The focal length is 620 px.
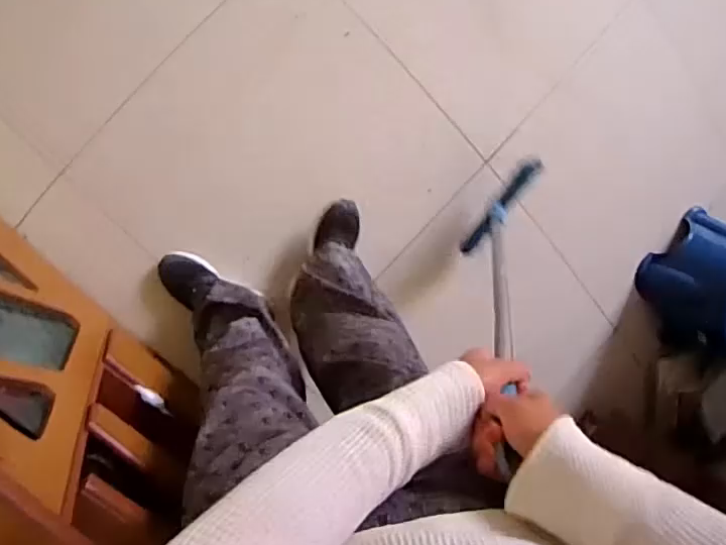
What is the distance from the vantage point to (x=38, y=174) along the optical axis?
99.4cm

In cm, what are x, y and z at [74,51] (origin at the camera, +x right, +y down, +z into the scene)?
(-49.7, -38.0, 94.3)

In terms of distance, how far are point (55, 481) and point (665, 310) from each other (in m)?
1.393

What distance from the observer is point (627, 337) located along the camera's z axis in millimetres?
1574

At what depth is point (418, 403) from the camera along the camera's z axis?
0.439m

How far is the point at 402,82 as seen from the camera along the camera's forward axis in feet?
3.816

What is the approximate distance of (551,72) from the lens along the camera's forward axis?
4.140 feet

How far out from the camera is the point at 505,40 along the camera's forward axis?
1215 mm

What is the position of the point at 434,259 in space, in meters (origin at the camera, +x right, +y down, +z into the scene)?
(0.147, -0.026, 1.269)

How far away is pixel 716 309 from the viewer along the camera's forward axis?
4.341ft

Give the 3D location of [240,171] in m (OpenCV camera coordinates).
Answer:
(-0.225, -0.186, 1.121)

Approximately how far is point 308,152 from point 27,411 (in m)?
0.713

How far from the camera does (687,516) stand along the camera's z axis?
1.127 ft

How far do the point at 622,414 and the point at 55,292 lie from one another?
57.61 inches

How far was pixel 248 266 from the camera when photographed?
1194 mm
